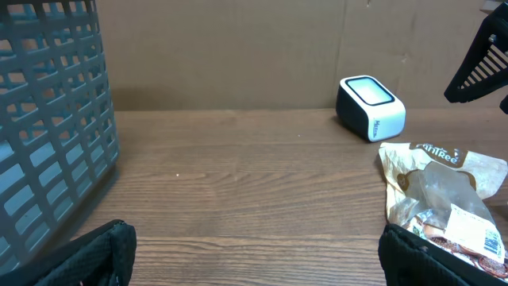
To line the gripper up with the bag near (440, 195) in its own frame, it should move 20.9 cm to the right and 10.6 cm down.
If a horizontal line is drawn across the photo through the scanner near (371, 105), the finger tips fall below it.
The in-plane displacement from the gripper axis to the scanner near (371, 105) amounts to 21.0 cm to the right and 7.1 cm down.
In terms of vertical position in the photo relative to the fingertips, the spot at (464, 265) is further down.
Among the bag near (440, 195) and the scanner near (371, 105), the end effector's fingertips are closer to the bag.
